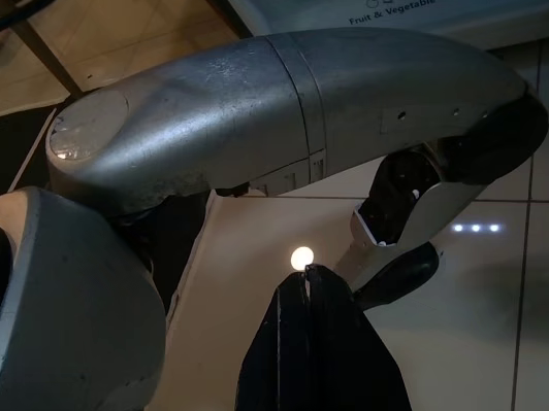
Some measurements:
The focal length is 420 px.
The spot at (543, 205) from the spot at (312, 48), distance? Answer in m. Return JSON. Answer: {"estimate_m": 0.511}
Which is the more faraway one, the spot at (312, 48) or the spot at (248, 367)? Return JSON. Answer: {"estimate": "spot at (312, 48)"}
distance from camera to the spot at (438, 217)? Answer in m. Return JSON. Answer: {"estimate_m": 0.450}
